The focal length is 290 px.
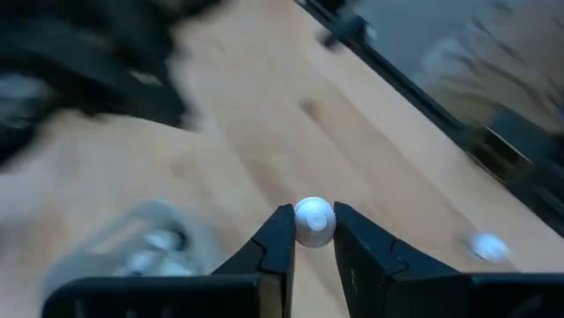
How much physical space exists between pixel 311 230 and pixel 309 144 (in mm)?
224

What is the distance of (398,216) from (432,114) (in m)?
0.11

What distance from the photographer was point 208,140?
0.35 m

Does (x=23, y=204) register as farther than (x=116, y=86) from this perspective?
Yes

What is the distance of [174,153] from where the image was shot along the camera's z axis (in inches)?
13.88

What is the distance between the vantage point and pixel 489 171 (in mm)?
252

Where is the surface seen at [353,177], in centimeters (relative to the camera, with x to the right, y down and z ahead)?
(6.9, 1.5, 28.5)

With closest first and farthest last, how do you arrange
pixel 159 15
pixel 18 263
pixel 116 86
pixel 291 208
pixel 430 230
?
pixel 291 208, pixel 116 86, pixel 159 15, pixel 430 230, pixel 18 263

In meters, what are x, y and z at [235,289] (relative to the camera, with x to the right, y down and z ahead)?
(-0.006, 0.016, 0.036)

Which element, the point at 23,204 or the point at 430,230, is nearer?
the point at 430,230

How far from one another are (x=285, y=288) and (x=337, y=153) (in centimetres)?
24.2

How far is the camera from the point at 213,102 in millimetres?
365

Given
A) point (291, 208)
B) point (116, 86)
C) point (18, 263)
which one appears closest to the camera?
point (291, 208)

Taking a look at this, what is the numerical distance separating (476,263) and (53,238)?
1.519 feet

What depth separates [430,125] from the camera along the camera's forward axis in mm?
283

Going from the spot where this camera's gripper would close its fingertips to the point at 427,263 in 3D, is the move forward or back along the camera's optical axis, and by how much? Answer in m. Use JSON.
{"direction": "back", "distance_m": 0.047}

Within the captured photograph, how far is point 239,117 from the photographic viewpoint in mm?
347

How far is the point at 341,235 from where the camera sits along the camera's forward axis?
0.296 feet

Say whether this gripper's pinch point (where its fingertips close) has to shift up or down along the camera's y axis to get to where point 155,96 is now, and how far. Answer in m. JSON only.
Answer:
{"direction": "up", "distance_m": 0.047}

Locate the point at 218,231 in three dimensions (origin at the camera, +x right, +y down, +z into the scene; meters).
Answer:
(-0.070, 0.073, 0.301)

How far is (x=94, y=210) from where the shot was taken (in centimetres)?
35.2

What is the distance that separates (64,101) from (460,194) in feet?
0.98

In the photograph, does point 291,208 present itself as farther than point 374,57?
No

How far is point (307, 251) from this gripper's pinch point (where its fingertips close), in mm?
174

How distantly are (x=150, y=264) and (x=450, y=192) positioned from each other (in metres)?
0.30

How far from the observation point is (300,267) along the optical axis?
0.27m

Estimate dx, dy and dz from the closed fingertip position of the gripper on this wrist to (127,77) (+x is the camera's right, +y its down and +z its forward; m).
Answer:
(-0.079, -0.056, 0.014)
